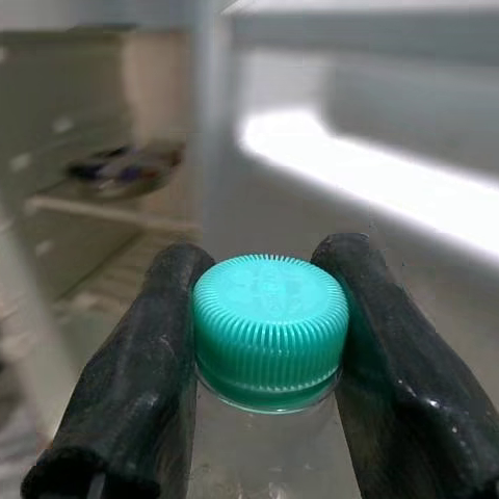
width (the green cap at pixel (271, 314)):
2.6 centimetres
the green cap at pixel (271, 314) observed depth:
7.1 centimetres
